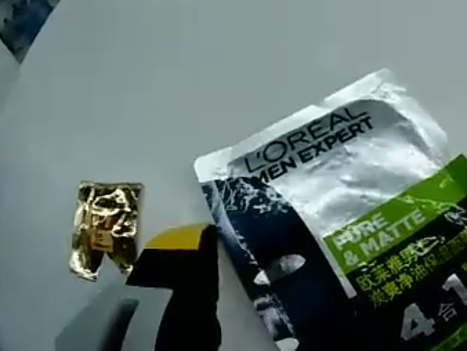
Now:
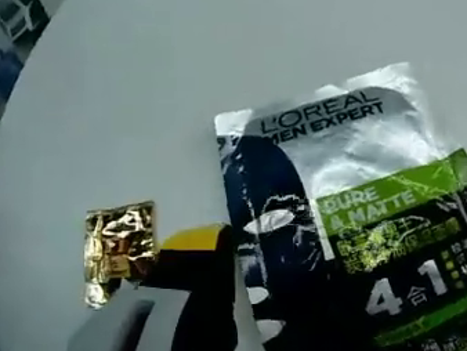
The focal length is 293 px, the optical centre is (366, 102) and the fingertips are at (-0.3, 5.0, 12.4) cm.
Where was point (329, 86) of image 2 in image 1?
[311, 106]
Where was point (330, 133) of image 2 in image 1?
[322, 161]
